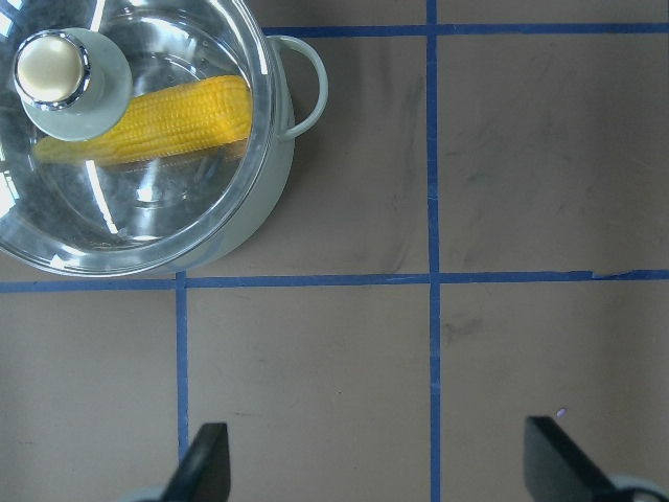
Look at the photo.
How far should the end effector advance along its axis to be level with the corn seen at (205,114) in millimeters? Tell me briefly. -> The corn seen at (205,114): 223 millimetres.
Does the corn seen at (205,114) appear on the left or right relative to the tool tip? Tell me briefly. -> Left, judging by the image.
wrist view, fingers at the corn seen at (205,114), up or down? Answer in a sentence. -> It has to go up to point at the corn seen at (205,114).
